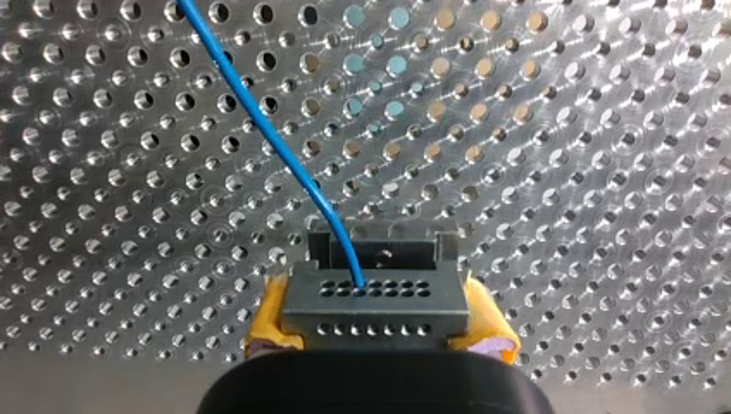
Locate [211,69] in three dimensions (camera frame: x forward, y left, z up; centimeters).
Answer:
(24.4, 7.3, 7.1)

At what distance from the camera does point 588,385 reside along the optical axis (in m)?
0.31

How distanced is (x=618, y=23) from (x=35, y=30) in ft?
0.86

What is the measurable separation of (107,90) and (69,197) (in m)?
0.06

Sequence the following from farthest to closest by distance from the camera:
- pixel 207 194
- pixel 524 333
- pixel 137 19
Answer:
1. pixel 524 333
2. pixel 207 194
3. pixel 137 19

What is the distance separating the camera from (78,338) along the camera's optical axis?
1.026 ft

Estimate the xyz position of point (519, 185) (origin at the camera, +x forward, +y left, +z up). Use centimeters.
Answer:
(26.0, -7.6, 1.8)

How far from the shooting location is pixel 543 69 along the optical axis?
237 millimetres

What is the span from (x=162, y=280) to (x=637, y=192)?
25.5cm

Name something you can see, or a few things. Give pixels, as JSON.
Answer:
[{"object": "connector", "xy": [374, 299]}]

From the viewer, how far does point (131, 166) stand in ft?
0.87

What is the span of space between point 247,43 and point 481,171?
0.415 feet

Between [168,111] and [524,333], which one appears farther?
[524,333]

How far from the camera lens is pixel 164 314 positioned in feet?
0.99

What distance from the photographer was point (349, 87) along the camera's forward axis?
0.801ft

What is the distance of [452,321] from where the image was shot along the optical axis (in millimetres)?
116

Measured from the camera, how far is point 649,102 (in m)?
0.24
